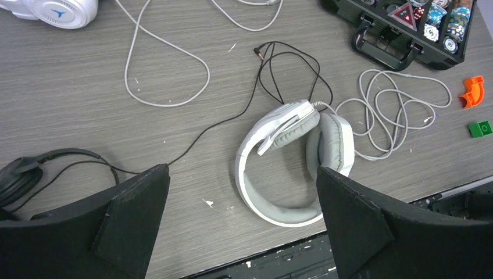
### Robot, how far are your fingertips from the small black headset at (21, 174), in inches? Return JSON.
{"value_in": 13.6}

### The gripper tips — how far from the white headset at (295, 120), in inches? Return JSON.
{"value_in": 9.6}

